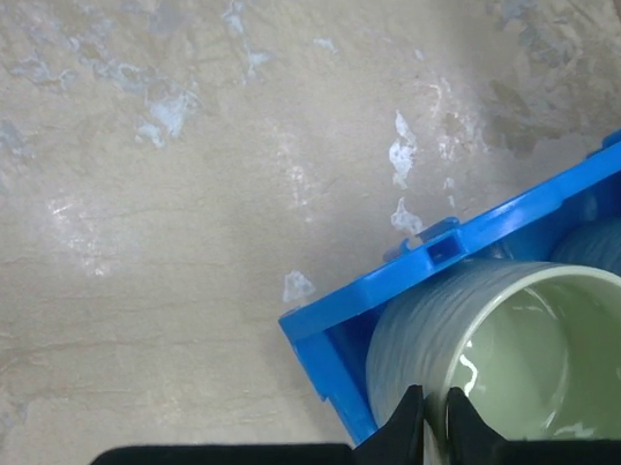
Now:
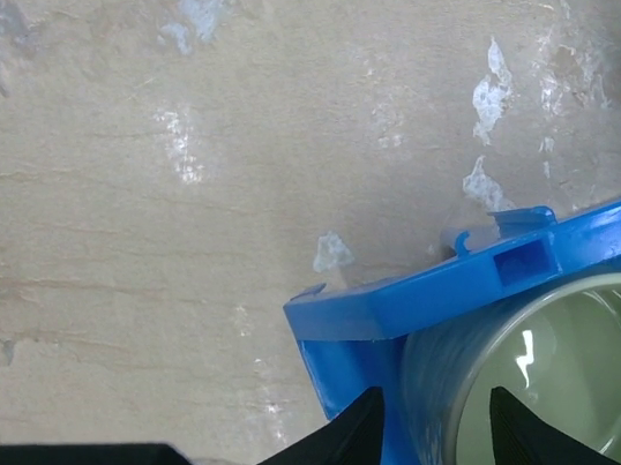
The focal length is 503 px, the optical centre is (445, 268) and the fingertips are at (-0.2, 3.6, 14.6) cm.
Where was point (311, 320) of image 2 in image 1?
[303, 321]
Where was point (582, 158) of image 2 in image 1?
[476, 190]
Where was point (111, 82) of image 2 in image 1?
[99, 175]
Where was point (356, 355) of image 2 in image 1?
[333, 346]
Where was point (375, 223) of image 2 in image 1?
[328, 258]
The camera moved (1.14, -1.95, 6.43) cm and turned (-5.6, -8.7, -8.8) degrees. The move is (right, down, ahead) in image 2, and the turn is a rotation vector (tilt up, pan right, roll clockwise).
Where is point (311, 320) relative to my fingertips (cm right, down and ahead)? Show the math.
Same point in image 1: (303, 321)
Lens distortion: small
Without the rotation = (303, 321) rotated by (5.6, 8.7, 8.8) degrees = (380, 255)
Shift in x = 380 - 311 = 69 px
Pixels from centre = 380 - 445 = -65 px
Depth = (focal length * move right - pixels from centre * move ahead) / shift = (503 * 1.14 - (-65) * 6.43) / 69 = (573.42 - (-417.95)) / 69 = 991.37 / 69 = 14.4 cm
Right of the camera = (x - centre x) * depth / focal length = (311 - 445) * 14.4 / 503 = -3.8 cm
Down from the camera = (y - centre y) * depth / focal length = (320 - 268) * 14.4 / 503 = 1.5 cm
From the fingertips = (right, down, depth) - fingertips = (-3.8, 1.5, 14.4) - (-0.2, 3.6, 14.6) = (-3.6, -2.1, -0.2) cm
Would the fingertips close on that exact spot? maybe
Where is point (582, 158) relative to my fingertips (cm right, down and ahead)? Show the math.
Same point in image 1: (476, 190)
Lens distortion: small
Without the rotation = (476, 190) rotated by (5.6, 8.7, 8.8) degrees = (571, 148)
Shift in x = 571 - 582 = -11 px
Pixels from centre = 571 - 445 = 126 px
Depth = (focal length * move right - pixels from centre * move ahead) / shift = (503 * 1.14 - 126 * 6.43) / (-11) = (573.42 - 810.18) / (-11) = -236.76 / (-11) = 21.5 cm
Right of the camera = (x - centre x) * depth / focal length = (582 - 445) * 21.5 / 503 = 5.9 cm
Down from the camera = (y - centre y) * depth / focal length = (158 - 268) * 21.5 / 503 = -4.7 cm
From the fingertips = (right, down, depth) - fingertips = (5.9, -4.7, 21.5) - (-0.2, 3.6, 14.6) = (6.1, -8.3, 6.9) cm
Would the fingertips close on that exact spot? no
